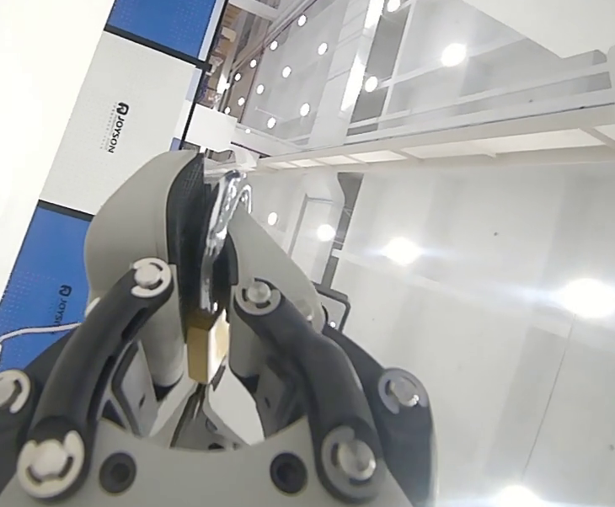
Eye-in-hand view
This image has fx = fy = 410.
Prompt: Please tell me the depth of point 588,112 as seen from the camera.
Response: 518.3 centimetres

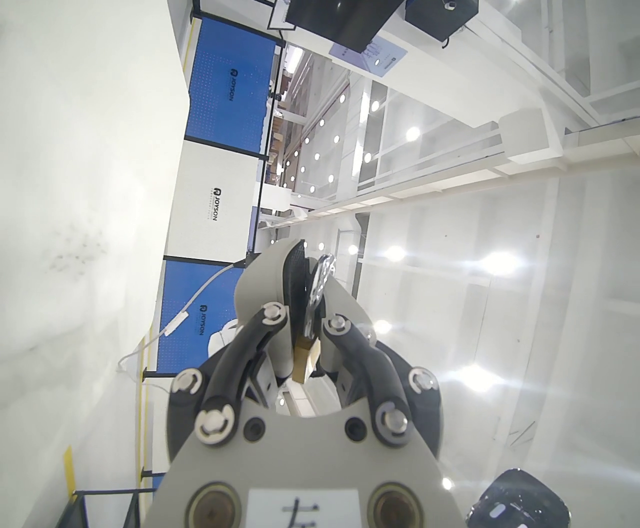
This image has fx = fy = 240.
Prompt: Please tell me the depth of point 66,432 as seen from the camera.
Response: 24.7 centimetres

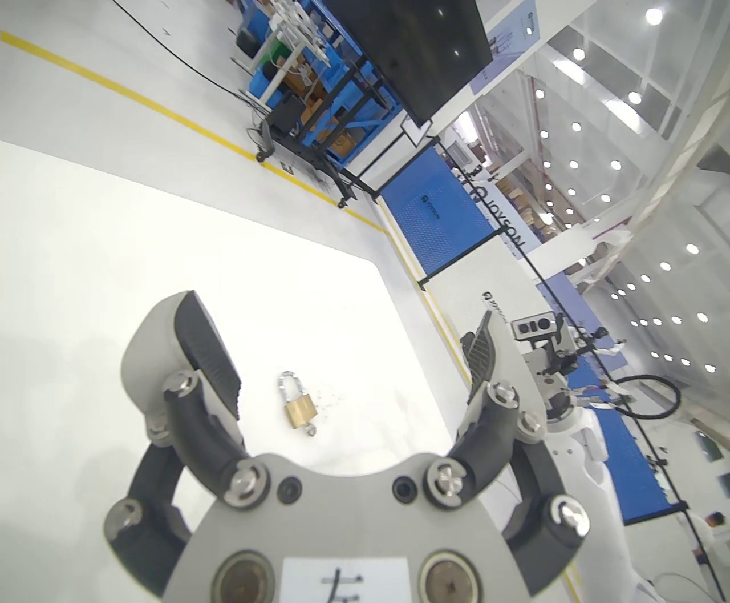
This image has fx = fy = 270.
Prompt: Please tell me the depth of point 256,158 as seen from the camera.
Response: 210.4 centimetres

